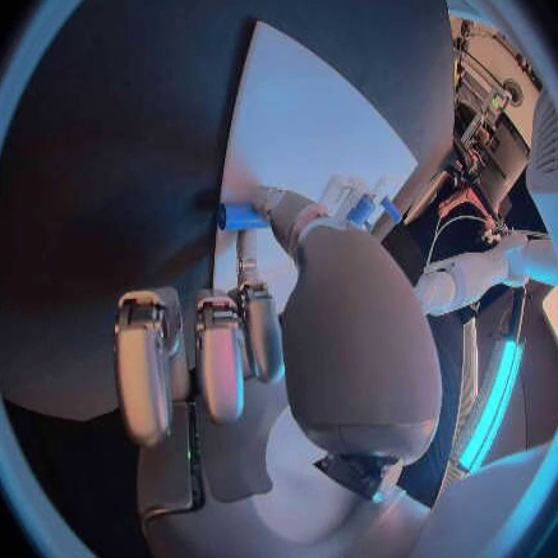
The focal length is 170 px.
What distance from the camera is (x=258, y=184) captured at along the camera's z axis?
0.361 ft

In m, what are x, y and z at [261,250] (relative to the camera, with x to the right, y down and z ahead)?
(-0.018, -0.022, 0.170)

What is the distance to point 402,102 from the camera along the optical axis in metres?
0.114

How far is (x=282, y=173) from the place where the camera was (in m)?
0.114

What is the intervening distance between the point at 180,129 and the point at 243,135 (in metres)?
0.033

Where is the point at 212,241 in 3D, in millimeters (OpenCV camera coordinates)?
(-52, -23, 128)

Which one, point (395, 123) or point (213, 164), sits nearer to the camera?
point (213, 164)

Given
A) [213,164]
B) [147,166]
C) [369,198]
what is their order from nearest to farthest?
1. [147,166]
2. [213,164]
3. [369,198]

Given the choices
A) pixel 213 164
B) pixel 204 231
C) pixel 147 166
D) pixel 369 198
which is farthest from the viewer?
pixel 369 198

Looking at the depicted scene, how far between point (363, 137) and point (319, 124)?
0.062 meters

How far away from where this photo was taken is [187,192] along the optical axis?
87 millimetres

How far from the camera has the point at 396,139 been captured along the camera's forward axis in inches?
6.16

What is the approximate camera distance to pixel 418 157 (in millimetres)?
239

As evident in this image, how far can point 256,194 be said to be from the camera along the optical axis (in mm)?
114

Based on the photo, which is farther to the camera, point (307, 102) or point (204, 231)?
point (204, 231)

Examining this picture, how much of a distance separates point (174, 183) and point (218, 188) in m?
0.028

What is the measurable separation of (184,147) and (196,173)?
0.049ft

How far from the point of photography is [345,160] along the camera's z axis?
0.139 metres

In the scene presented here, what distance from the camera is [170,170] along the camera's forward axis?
0.236 feet

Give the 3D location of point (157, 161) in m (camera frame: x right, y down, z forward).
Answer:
(-0.060, -0.045, 0.065)

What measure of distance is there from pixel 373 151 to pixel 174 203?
192mm

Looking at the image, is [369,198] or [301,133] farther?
[369,198]

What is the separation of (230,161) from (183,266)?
0.077m
